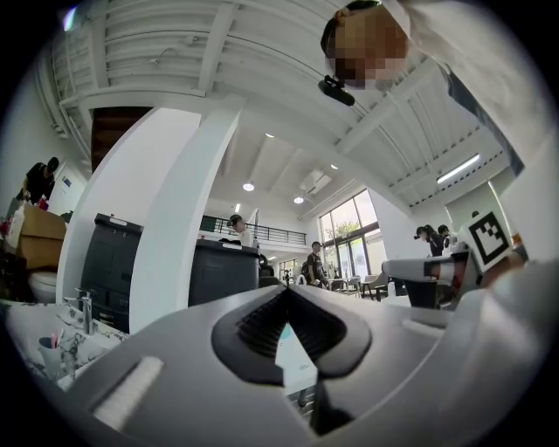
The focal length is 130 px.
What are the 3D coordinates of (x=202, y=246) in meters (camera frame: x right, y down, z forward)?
(-0.493, 0.152, 0.741)

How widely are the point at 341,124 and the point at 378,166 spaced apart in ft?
3.909

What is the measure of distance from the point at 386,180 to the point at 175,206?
3374 millimetres

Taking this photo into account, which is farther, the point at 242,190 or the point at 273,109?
the point at 242,190

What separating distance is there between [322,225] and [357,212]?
2.116 m

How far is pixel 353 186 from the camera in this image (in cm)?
537.6

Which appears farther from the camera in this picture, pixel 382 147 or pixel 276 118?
pixel 382 147

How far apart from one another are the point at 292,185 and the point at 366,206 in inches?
148.02

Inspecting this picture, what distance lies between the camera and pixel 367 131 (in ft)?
4.289

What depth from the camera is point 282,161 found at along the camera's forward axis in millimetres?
5628

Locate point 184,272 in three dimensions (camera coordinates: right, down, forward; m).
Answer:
(-0.423, 0.222, 0.480)

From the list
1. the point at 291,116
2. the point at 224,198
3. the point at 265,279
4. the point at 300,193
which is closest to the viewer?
the point at 265,279

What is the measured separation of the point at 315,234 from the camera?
23.539ft

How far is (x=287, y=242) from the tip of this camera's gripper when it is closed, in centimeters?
708.9

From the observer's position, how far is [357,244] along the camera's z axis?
5.358 metres

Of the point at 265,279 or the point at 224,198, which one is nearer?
the point at 265,279

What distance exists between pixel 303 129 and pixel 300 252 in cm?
650.7

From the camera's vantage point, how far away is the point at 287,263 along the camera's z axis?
25.230ft

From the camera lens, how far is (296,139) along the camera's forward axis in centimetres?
143.9

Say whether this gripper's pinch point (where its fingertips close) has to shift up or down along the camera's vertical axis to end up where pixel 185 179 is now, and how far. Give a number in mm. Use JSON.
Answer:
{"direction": "up", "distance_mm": 270}

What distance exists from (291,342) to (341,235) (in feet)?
20.240

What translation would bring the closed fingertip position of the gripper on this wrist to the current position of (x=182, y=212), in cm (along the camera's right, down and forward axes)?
(-45.3, -9.7, 39.8)

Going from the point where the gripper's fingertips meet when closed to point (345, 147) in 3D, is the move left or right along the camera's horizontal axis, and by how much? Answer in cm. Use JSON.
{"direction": "right", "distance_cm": 87.6}

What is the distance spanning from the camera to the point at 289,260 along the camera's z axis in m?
7.673

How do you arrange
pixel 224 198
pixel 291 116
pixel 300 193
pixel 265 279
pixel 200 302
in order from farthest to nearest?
pixel 300 193 → pixel 224 198 → pixel 291 116 → pixel 265 279 → pixel 200 302

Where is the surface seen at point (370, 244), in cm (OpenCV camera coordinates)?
(366.1, 89.7, 477.8)

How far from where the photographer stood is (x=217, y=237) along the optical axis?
5.210 meters
